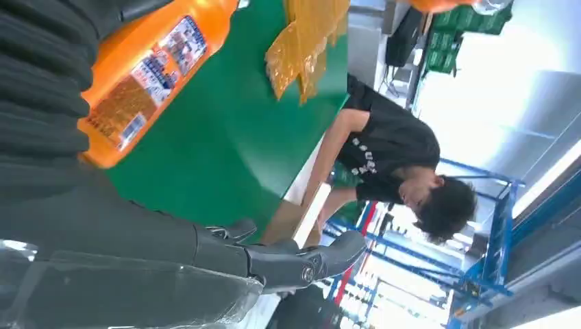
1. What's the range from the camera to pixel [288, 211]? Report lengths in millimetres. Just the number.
862
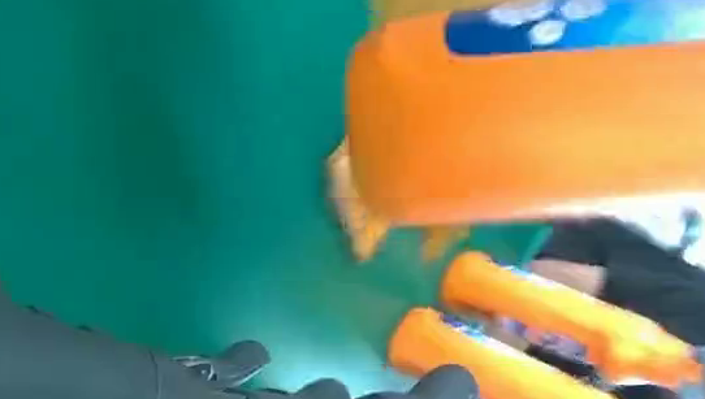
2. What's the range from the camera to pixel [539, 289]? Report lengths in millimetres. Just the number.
648
